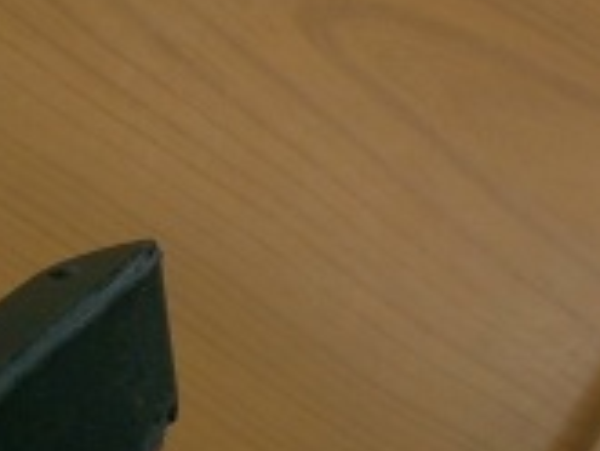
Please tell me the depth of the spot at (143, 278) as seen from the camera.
88 millimeters
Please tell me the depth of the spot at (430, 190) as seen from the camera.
183 millimeters
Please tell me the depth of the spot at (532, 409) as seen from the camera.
160 millimeters
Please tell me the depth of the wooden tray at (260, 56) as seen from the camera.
205 millimeters
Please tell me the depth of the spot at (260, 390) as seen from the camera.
173 millimeters
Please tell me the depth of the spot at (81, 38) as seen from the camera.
216 millimeters
